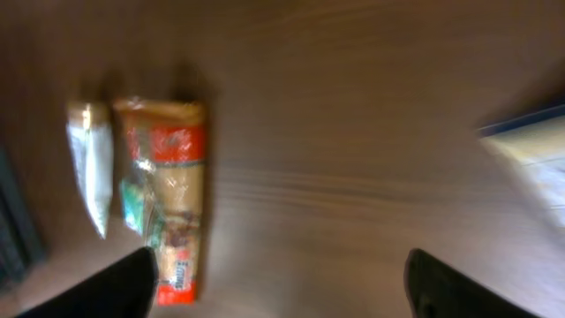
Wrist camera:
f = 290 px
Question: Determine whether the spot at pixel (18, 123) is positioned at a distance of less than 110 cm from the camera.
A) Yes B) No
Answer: A

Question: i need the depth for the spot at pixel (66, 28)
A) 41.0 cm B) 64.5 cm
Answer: A

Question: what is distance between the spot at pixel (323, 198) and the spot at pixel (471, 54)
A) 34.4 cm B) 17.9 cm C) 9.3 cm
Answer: B

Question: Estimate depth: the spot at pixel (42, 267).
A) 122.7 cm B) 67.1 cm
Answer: B

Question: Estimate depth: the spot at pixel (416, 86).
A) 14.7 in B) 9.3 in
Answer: B

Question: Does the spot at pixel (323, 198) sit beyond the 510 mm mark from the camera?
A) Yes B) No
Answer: B

